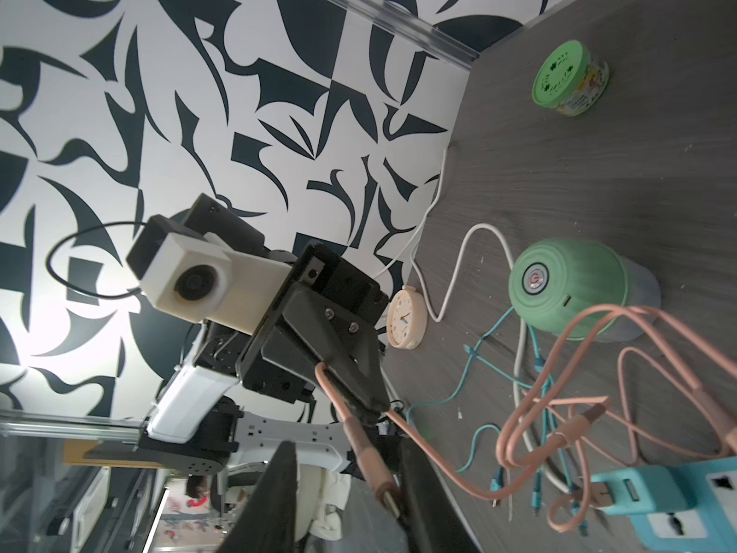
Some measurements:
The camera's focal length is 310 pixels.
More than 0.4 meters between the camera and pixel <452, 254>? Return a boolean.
true

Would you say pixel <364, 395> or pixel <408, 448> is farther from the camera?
pixel <364, 395>

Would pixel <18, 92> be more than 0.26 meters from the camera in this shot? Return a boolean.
true

